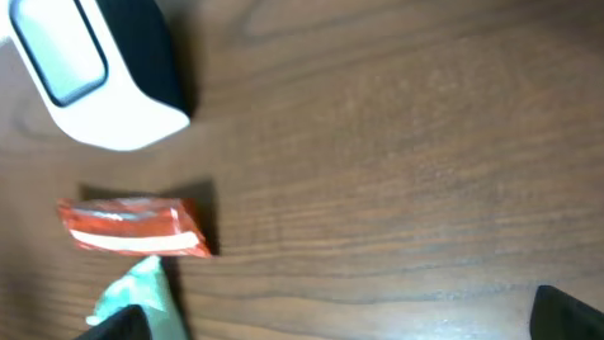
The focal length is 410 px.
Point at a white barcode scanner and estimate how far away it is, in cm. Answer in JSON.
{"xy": [88, 26], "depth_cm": 25.9}
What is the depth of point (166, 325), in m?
0.311
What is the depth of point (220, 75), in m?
0.307
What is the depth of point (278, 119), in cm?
28.2
